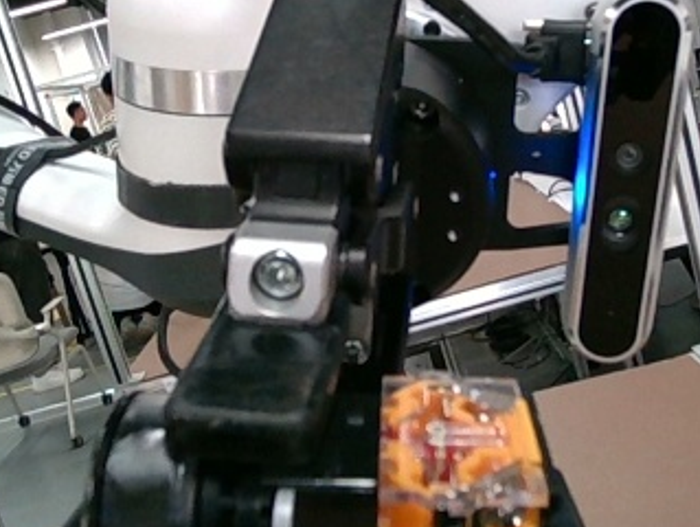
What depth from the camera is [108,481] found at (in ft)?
0.405

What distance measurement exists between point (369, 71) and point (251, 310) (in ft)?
0.182

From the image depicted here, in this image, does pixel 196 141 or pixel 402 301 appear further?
pixel 196 141

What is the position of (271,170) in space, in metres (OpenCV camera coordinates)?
(-0.014, -0.017, 0.152)

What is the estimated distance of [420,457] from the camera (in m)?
0.124

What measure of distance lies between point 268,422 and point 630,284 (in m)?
0.138

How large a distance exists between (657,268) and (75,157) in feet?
0.814

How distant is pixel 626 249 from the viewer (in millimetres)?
223

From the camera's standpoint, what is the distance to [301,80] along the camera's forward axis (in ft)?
0.536

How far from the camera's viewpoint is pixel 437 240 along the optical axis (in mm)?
235

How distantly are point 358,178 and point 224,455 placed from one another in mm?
55

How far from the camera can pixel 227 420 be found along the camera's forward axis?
12.1 cm

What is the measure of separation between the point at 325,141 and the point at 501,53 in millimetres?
85

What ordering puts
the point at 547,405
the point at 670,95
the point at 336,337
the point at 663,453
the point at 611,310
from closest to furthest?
1. the point at 336,337
2. the point at 670,95
3. the point at 611,310
4. the point at 663,453
5. the point at 547,405

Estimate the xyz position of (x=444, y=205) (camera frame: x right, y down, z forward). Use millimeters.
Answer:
(26, -16, 231)

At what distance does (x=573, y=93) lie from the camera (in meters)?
0.234

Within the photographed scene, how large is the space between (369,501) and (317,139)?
0.207ft

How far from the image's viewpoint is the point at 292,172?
0.495ft

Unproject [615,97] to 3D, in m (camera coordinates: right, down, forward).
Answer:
(0.068, -0.042, 0.211)

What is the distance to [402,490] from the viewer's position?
118mm

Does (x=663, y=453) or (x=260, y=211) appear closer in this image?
(x=260, y=211)

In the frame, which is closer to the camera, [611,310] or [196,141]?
[611,310]

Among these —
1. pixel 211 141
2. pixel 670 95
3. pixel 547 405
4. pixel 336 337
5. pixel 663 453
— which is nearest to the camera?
pixel 336 337
